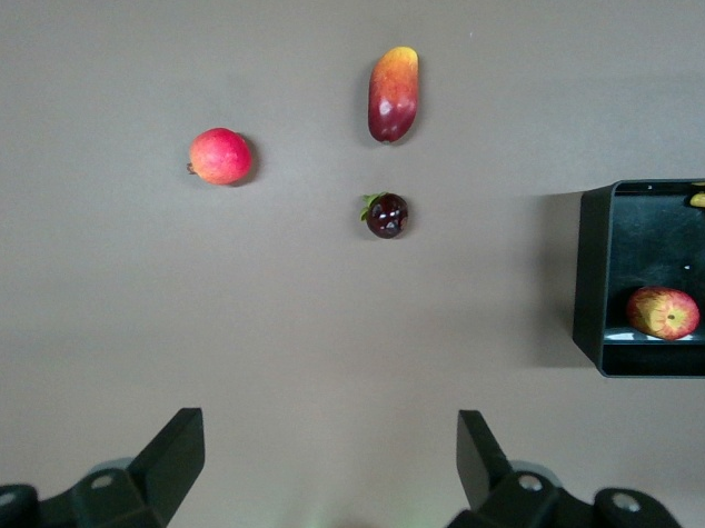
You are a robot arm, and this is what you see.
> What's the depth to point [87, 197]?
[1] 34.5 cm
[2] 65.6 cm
2
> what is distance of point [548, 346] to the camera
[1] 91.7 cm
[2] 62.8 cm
2
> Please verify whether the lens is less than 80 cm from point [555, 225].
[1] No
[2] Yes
2
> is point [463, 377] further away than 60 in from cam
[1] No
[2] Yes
1
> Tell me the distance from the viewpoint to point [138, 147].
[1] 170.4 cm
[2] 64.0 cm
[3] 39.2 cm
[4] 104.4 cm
2
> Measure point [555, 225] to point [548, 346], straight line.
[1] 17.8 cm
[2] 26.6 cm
1
